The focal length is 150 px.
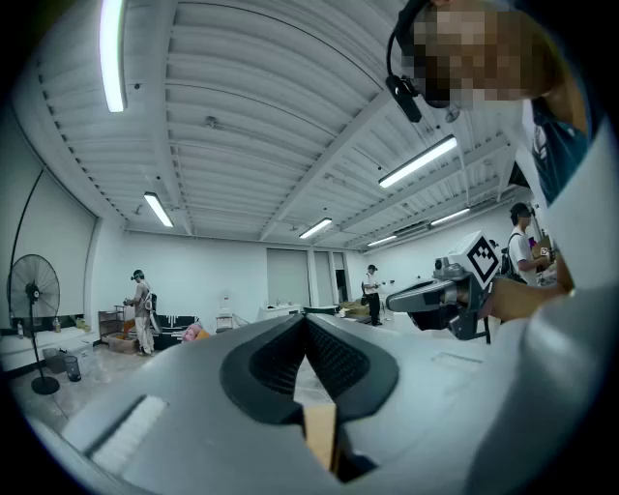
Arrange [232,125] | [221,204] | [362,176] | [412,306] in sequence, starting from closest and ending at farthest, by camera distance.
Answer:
1. [412,306]
2. [232,125]
3. [362,176]
4. [221,204]

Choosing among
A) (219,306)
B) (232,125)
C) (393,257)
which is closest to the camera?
(232,125)

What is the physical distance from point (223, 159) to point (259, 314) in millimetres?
3763

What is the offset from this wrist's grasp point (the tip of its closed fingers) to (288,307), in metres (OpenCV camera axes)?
(-0.519, 1.652, 3.740)

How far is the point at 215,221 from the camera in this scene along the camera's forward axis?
3250mm

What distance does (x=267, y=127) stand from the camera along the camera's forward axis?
1.308 metres

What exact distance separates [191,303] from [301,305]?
326.7cm

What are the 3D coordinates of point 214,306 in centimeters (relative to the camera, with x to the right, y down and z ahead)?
(-239.6, 156.3, 324.1)

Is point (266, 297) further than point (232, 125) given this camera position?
Yes

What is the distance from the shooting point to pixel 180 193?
6.548 ft

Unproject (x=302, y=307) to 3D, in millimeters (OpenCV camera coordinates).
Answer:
(-164, 2056, 4657)

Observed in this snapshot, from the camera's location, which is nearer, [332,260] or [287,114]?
[287,114]

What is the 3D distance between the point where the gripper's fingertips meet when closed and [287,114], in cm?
181.1

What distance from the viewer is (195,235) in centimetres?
333.0

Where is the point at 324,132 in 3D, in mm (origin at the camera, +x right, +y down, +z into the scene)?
(204, -1344, 1460)

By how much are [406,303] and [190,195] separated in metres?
3.151

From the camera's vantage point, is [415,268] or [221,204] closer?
[221,204]

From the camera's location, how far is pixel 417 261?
16.392 feet

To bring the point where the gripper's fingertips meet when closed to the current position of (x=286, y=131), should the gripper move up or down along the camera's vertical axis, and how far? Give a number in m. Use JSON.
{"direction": "up", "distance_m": 1.365}

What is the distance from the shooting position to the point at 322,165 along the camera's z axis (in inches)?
69.38

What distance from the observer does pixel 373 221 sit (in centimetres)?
423.7

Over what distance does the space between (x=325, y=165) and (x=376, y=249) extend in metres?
5.129

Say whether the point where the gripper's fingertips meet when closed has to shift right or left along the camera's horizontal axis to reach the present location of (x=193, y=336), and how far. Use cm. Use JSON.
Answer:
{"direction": "left", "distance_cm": 129.2}

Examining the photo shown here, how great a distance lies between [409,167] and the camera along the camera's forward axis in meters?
1.592

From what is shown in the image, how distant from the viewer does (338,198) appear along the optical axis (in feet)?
9.519

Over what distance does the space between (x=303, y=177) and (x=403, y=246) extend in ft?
17.637

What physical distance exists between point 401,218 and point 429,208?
91.3 cm
